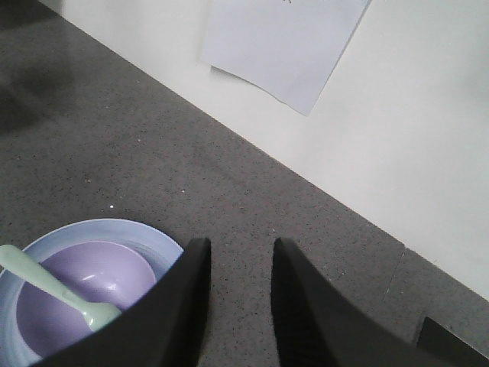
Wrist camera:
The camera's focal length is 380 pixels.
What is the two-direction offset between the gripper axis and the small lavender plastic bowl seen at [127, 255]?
141 millimetres to the left, then 190 millimetres down
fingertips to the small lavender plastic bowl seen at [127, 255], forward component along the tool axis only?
~298 millimetres
